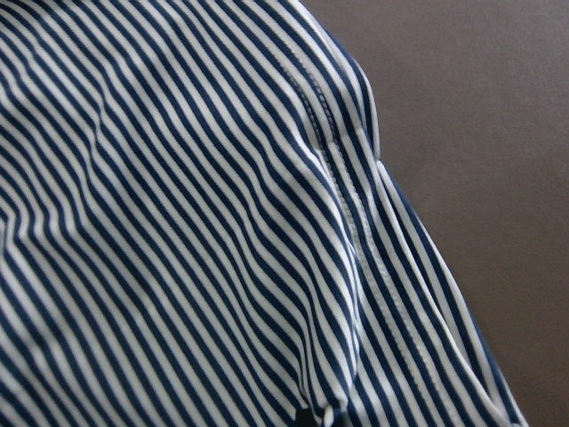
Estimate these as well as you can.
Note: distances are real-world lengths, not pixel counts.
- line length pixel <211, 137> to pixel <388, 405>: 5 in
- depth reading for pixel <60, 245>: 7 in
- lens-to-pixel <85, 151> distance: 7 in
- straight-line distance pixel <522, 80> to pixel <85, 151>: 8 in
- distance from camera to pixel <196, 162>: 7 in
